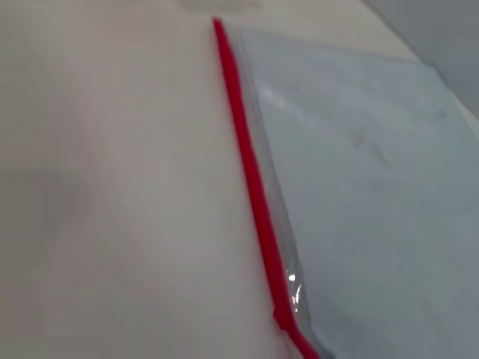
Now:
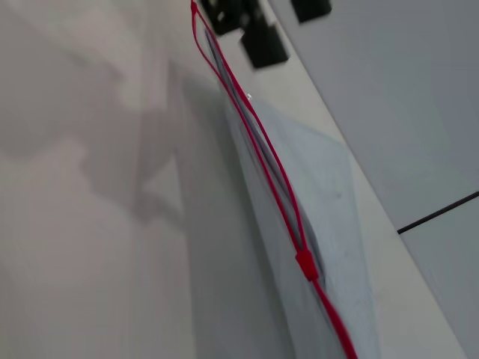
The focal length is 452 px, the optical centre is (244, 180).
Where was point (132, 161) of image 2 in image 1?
[227, 122]
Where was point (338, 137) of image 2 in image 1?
[429, 74]
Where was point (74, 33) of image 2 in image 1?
[149, 12]
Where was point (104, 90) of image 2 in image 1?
[187, 60]
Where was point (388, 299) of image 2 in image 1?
out of view
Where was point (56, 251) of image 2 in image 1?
[174, 211]
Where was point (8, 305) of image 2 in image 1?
[141, 264]
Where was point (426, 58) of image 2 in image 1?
out of view
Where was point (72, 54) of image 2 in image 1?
[152, 32]
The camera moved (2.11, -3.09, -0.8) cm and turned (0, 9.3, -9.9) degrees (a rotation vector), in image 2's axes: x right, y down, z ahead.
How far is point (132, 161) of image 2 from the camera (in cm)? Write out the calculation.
Same point in image 1: (227, 122)
Lens distortion: small
Without the rotation = (227, 122) rotated by (0, -9.3, 9.9) degrees = (163, 112)
Shift in y = 112 - 161 = -49 px
Pixels from centre = 112 - 180 = -68 px
Depth = (focal length * move down - pixels from centre * move ahead) / shift = (452 * (-3.09) - (-68) * (-0.8)) / (-49) = (-1396.68 - 54.4) / (-49) = -1451.08 / (-49) = 29.6 cm
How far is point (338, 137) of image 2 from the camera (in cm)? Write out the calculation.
Same point in image 1: (429, 74)
Lens distortion: small
Without the rotation = (429, 74) rotated by (0, -9.3, 9.9) degrees = (363, 105)
Shift in y = 105 - 137 = -32 px
Pixels from centre = 105 - 180 = -75 px
Depth = (focal length * move down - pixels from centre * move ahead) / shift = (452 * (-3.09) - (-75) * (-0.8)) / (-32) = (-1396.68 - 60) / (-32) = -1456.68 / (-32) = 45.5 cm
